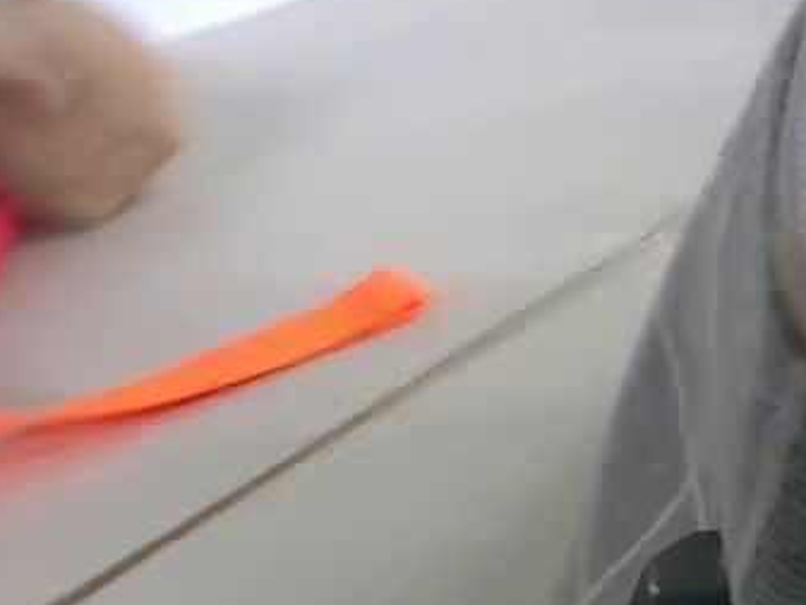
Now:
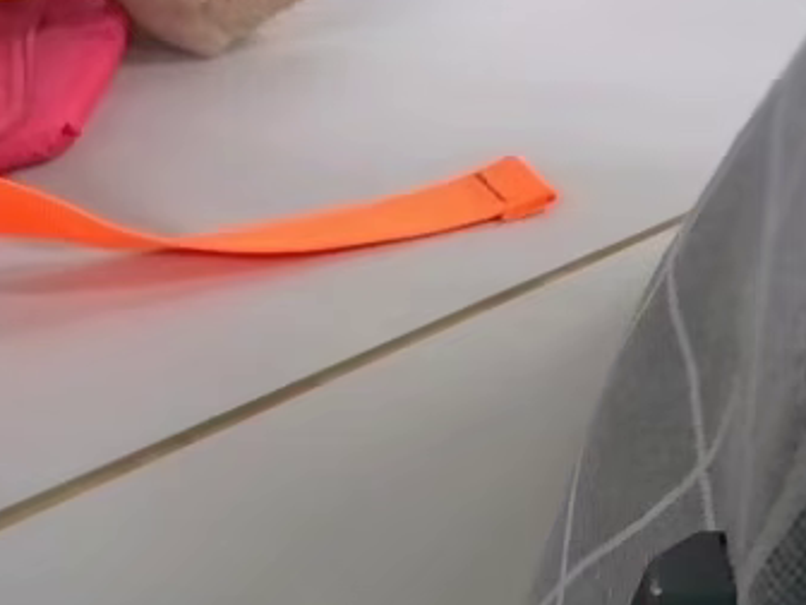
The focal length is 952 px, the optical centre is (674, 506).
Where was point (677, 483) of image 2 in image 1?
moved
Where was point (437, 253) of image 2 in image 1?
[309, 377]
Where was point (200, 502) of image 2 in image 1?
out of view
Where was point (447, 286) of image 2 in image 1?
[318, 410]
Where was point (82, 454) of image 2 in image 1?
out of view
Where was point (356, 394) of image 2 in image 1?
[222, 537]
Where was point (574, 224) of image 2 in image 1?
[446, 323]
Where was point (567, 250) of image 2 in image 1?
[438, 351]
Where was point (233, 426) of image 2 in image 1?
[98, 591]
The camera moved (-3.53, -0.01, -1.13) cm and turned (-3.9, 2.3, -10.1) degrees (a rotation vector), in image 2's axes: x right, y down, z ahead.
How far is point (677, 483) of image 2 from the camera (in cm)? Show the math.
Match in image 1: it moved, so can't triangulate
Estimated depth ≈ 11.9 cm
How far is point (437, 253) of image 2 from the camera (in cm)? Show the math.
Match in image 1: (309, 377)
Lens distortion: small
With the camera's turn undone = (309, 377) rotated by (3.9, -2.3, 10.1) degrees = (294, 240)
Disparity in x = 294 − 437 = -143 px
Pixels from centre = 294 − 674 = -380 px
Depth = (focal length × move right − pixels from centre × move ahead) ÷ disparity = (952 × (-3.53) − (-380) × (-1.13)) ÷ (-143) = (-3360.56 − 429.4) ÷ (-143) = -3789.96 ÷ (-143) = 26.5 cm
